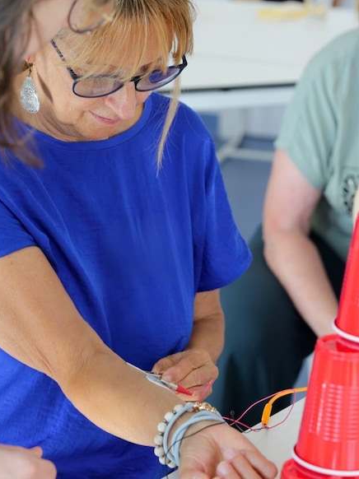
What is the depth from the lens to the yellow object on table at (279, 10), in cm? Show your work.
Opposite edges: (256, 14), (309, 9)
Actual size across the view ≈ 25.1 cm
Size in the image = √((309 - 256)² + (14 - 9)²) = 53 px
Focal length ≈ 820 px
Distance from the camera = focal length × actual size / size in the image = 820 × 25.1 / 53 = 388.3 cm
